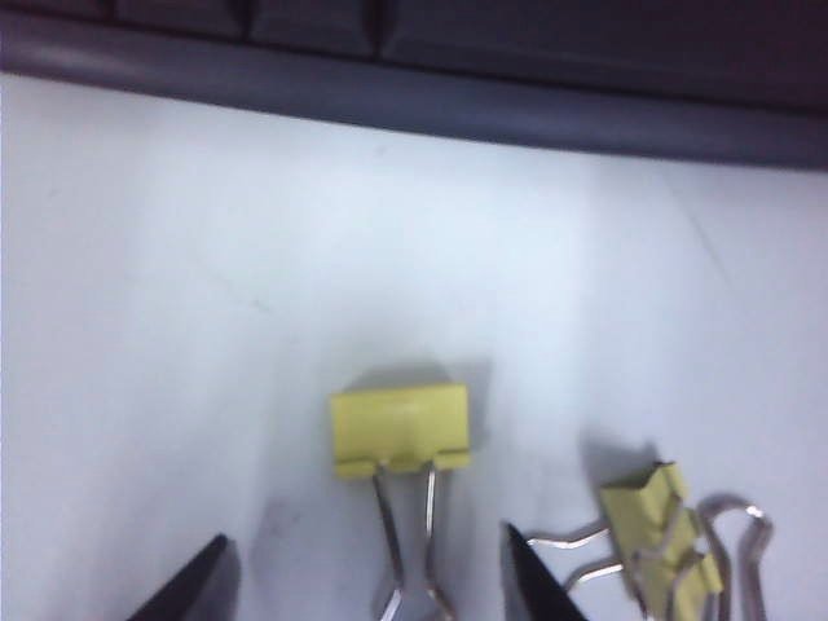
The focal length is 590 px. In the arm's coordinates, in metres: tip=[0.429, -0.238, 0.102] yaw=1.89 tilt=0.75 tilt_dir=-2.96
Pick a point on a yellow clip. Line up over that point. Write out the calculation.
Yellow clip: pixel (400, 430)
Going straight down, the gripper lands at: (364, 535)
Error right in the picture ≈ 0.005 m
Error up in the picture ≈ 0.018 m
Picture right, in the arm's axes = (cos(yaw), sin(yaw)) = (cos(1.89), sin(1.89)) = (-0.314, 0.949)
Picture up, in the arm's axes = (-sin(yaw), cos(yaw)) = (-0.949, -0.314)
Move = error right × picture right + error up × picture up = 0.005 × (-0.314, 0.949) + 0.018 × (-0.949, -0.314) = (-0.019, -0.001) m
Goal = tip + move = (0.429, -0.238) + (-0.019, -0.001) = (0.410, -0.239) m
Distance to move = √((-0.019)² + (-0.001)²) = 0.019 m
Lined up before moving (within 0.02 m)? 0.019 < 0.02, so yes
